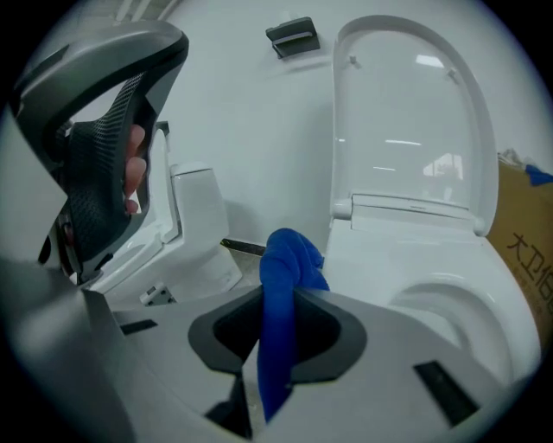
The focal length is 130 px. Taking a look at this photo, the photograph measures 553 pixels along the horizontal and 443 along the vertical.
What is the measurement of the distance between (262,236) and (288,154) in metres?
0.48

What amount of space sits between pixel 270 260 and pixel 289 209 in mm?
525

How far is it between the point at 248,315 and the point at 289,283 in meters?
0.04

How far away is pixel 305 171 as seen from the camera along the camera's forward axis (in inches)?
19.76

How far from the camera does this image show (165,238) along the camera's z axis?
383mm

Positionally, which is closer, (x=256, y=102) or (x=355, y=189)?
(x=355, y=189)

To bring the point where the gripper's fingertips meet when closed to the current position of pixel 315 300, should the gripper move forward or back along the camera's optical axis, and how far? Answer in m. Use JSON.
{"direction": "back", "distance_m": 0.031}

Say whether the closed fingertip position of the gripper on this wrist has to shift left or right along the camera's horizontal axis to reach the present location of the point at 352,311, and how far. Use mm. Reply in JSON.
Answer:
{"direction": "right", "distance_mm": 48}

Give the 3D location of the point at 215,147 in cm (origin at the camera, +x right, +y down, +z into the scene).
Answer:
(-35.6, -41.9, 63.0)

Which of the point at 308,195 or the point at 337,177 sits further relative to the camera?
the point at 308,195

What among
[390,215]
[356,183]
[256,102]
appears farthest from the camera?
[256,102]

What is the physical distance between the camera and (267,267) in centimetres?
10.2

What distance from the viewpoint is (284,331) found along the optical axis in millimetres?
82

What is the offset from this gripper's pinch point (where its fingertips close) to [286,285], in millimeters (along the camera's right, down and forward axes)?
(13, -3, -10)

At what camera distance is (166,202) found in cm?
36.9

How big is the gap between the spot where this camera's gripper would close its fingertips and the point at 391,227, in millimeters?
236

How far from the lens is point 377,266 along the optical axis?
5.79 inches

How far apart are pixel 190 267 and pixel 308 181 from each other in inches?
24.11

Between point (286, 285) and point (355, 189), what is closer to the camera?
point (286, 285)

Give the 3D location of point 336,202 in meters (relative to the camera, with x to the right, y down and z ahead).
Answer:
(0.120, -0.042, 0.258)

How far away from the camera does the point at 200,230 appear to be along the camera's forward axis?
0.45 m

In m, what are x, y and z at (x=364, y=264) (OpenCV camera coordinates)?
(0.115, 0.057, 0.154)

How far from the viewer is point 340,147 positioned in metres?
0.23

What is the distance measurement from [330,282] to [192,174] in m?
0.51

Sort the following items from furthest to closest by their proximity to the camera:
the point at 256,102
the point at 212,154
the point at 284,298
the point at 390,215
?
1. the point at 212,154
2. the point at 256,102
3. the point at 390,215
4. the point at 284,298

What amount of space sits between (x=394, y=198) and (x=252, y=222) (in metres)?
0.68

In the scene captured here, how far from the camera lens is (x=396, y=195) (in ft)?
0.72
